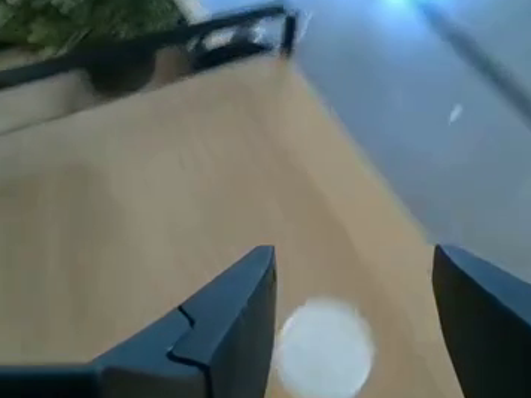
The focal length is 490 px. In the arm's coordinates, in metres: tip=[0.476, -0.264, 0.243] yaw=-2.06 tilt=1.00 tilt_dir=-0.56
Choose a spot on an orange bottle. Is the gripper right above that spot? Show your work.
Orange bottle: pixel (318, 361)
Spot straight below the gripper: (340, 315)
Offset right in the image ≈ -0.005 m
Offset up in the image ≈ -0.013 m
Image right, in the arm's axes = (cos(yaw), sin(yaw)) = (cos(-2.06), sin(-2.06)) = (-0.470, -0.883)
Image up, in the arm's axes = (-sin(yaw), cos(yaw)) = (0.883, -0.470)
Move = offset right · image right + offset up · image up = -0.005 · (-0.470, -0.883) + (-0.013) · (0.883, -0.470) = (-0.009, 0.011) m
New position = tip + move = (0.476, -0.264) + (-0.009, 0.011) = (0.467, -0.253) m
Distance to move = √((-0.009)² + 0.011²) = 0.014 m
Lined up (within 0.02 m)? 0.014 < 0.02, so yes
